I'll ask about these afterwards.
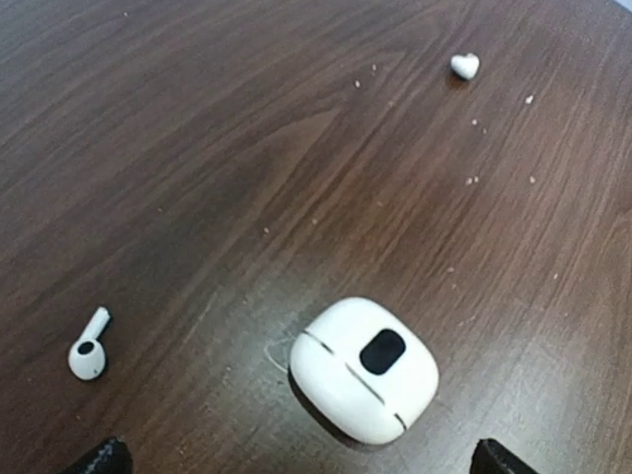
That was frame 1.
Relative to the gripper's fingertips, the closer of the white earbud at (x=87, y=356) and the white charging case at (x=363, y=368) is the white charging case.
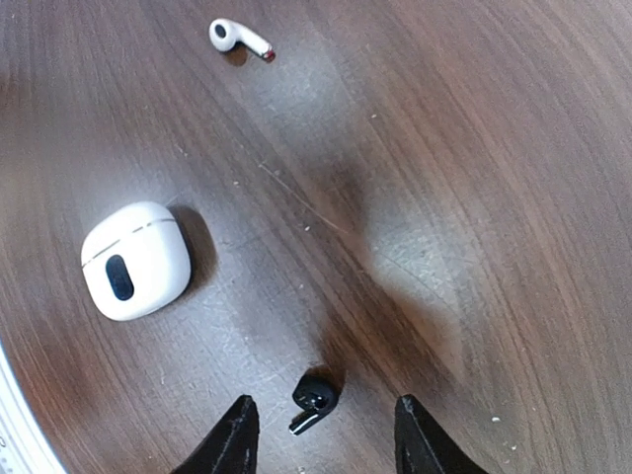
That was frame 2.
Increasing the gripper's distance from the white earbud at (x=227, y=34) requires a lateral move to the right.
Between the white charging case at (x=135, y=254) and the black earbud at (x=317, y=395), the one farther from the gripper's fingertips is the white charging case.
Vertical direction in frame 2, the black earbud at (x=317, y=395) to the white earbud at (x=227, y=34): up.
